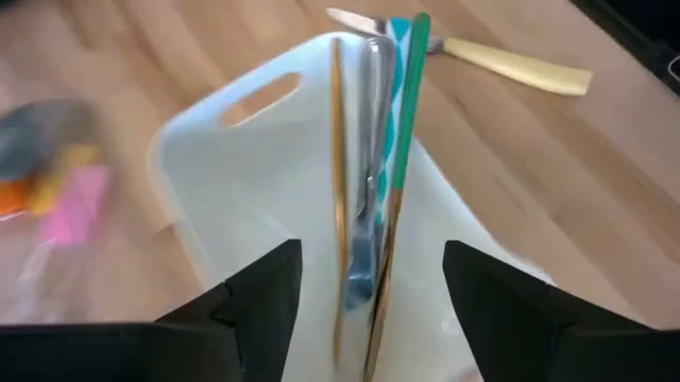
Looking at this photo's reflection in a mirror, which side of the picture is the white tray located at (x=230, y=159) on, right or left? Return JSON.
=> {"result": "right"}
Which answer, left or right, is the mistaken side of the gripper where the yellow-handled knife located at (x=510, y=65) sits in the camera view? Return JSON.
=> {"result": "left"}
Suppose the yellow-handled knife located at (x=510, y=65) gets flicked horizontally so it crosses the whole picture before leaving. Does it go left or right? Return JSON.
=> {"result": "left"}
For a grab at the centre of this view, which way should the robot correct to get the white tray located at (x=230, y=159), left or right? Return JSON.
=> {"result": "left"}
